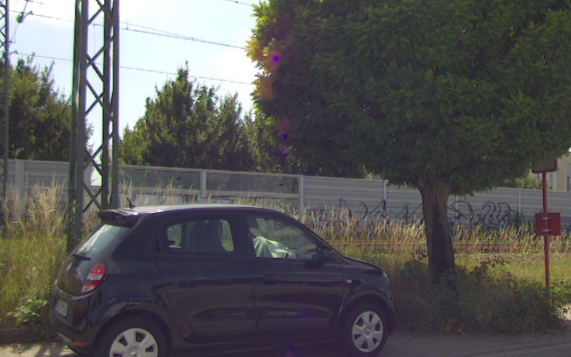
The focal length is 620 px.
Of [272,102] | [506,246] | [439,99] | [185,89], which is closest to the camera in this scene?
[439,99]

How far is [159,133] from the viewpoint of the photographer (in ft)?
95.3

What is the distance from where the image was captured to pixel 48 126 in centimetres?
2742

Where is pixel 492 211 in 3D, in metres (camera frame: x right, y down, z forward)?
(12.17, 1.86, 36.39)

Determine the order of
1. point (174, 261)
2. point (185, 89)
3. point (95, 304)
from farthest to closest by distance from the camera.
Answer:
point (185, 89) > point (174, 261) > point (95, 304)

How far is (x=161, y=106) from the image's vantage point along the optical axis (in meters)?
31.4

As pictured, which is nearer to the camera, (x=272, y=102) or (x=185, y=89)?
(x=272, y=102)

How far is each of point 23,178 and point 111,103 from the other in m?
17.4

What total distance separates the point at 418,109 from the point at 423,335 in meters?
2.76

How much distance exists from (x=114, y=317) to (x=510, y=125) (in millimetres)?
5420

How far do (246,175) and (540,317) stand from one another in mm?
24247

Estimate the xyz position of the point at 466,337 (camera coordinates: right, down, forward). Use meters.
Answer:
(2.32, 1.95, 7.82)

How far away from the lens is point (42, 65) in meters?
28.3

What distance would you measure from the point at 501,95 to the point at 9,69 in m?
23.6

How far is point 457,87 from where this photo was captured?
7.47m

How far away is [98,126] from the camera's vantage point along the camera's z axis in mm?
9656

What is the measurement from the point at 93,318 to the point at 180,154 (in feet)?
87.7

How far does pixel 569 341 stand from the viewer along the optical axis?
25.5ft

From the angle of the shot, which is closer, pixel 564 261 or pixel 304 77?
pixel 304 77

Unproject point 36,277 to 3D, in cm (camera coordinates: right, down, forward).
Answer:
(-306, 117, 764)

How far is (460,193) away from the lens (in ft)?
30.8

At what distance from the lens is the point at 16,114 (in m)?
26.2

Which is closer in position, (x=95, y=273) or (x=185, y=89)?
(x=95, y=273)
